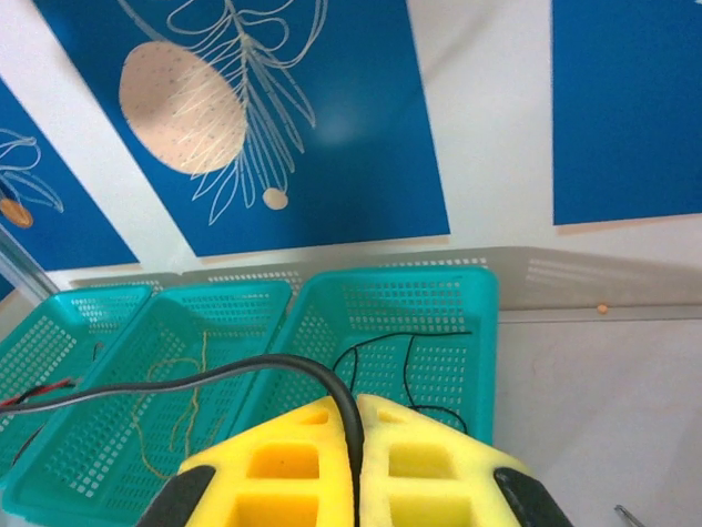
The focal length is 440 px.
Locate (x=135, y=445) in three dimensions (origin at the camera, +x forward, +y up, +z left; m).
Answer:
(0.607, -0.256, 0.303)

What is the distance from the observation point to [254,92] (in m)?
0.51

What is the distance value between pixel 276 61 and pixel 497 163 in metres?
0.27

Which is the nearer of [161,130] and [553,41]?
[553,41]

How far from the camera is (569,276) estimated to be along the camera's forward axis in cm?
57.6

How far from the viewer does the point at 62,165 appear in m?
0.65

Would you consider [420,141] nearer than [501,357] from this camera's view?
Yes

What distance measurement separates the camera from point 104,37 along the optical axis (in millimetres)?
500

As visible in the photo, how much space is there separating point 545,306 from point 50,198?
0.79 meters

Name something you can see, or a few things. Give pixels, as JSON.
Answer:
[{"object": "black cable", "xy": [262, 362]}]

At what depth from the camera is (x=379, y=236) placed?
60.5 cm

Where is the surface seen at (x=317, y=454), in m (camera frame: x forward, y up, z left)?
(0.071, -0.031, 0.005)

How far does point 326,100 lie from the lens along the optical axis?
0.49 metres

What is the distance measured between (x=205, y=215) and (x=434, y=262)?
0.34 m

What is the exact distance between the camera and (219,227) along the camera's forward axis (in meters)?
0.67

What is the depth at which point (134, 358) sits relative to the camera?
25.67 inches

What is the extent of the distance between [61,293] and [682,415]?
37.93 inches

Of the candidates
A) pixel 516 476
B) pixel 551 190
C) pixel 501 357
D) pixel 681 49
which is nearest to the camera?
pixel 516 476
